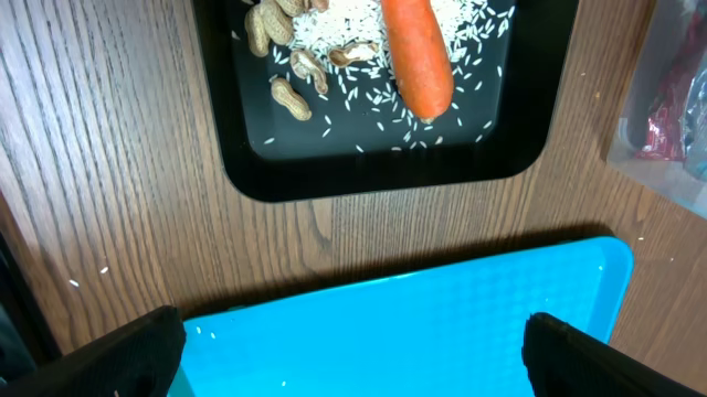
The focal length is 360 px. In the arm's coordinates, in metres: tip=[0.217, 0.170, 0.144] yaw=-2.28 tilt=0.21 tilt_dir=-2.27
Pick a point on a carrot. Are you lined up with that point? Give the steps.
Carrot: at (418, 50)
Spot straight below the gripper: (304, 150)
Error right in the image ≈ 0.059 m
Error up in the image ≈ 0.060 m
Image right, in the arm's axes = (cos(yaw), sin(yaw)) = (cos(-2.28), sin(-2.28)) = (-0.651, -0.759)
Image up, in the arm's axes = (-sin(yaw), cos(yaw)) = (0.759, -0.651)
Move = error right × image right + error up × image up = 0.059 × (-0.651, -0.759) + 0.060 × (0.759, -0.651) = (0.007, -0.084) m
Target = tip + move = (0.217, 0.170) + (0.007, -0.084) = (0.224, 0.086) m
Distance to move = √(0.007² + (-0.084)²) = 0.084 m
Lined up (within 0.02 m)? 0.084 ≥ 0.02, so no
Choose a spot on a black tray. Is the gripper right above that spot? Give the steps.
Black tray: at (310, 165)
Spot straight below the gripper: (304, 150)
Error right in the image ≈ 0.003 m
Error up in the image ≈ -0.009 m
Image right, in the arm's axes = (cos(yaw), sin(yaw)) = (cos(-2.28), sin(-2.28)) = (-0.651, -0.759)
Image up, in the arm's axes = (-sin(yaw), cos(yaw)) = (0.759, -0.651)
Move = error right × image right + error up × image up = 0.003 × (-0.651, -0.759) + (-0.009) × (0.759, -0.651) = (-0.009, 0.004) m
Target = tip + move = (0.217, 0.170) + (-0.009, 0.004) = (0.208, 0.174) m
Distance to move = √((-0.009)² + 0.004²) = 0.010 m
Lined up (within 0.02 m)? 0.010 < 0.02, so yes
